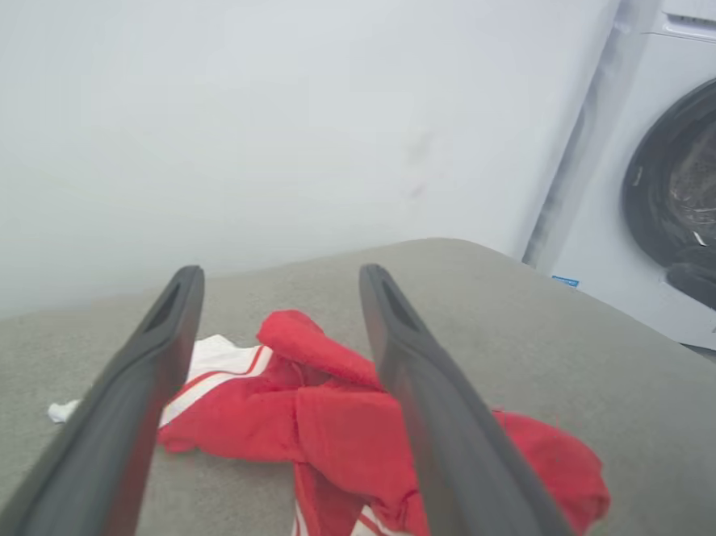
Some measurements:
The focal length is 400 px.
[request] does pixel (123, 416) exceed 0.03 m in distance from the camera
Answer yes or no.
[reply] yes
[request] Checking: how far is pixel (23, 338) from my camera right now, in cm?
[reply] around 29.4 cm
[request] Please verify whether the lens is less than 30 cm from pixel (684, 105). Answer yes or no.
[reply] no
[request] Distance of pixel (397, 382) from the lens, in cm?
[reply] around 8.3 cm
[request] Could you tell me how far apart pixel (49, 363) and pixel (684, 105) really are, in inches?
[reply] around 38.6 in
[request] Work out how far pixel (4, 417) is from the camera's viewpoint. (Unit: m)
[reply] around 0.227 m
